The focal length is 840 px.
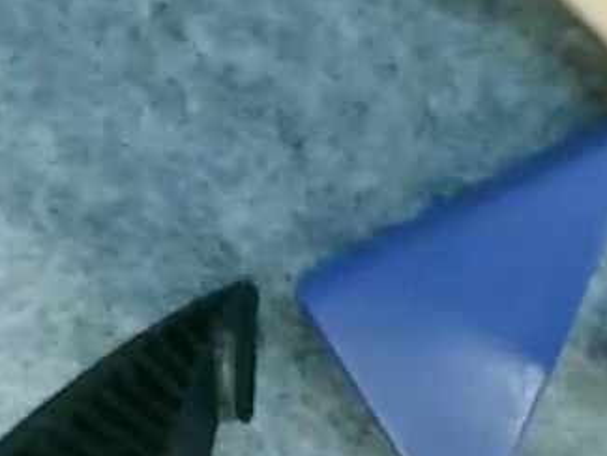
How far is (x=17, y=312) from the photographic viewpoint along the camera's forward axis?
0.119 metres

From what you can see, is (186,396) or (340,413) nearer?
(186,396)

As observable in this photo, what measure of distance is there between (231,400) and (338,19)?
5.1 cm

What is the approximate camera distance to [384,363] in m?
0.110

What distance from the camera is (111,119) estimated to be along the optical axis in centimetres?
10.8

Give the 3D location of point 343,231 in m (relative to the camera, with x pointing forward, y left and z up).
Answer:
(0.113, -0.005, 0.000)

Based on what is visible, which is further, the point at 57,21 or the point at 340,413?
the point at 340,413

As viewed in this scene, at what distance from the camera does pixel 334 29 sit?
0.333 ft

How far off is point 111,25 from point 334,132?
0.031m

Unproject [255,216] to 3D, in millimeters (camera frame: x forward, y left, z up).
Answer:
(112, 6, 2)

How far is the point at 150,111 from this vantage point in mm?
107

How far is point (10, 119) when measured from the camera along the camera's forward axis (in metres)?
0.108

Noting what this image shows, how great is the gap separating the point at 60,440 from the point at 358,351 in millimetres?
37

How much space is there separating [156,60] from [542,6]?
0.156 feet

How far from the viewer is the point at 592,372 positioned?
0.392ft

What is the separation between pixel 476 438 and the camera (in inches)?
4.44

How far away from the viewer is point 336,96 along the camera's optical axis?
0.344 feet

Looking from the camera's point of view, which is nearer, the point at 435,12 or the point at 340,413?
the point at 435,12

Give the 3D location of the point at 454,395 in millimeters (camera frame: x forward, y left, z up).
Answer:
(111, -19, -21)
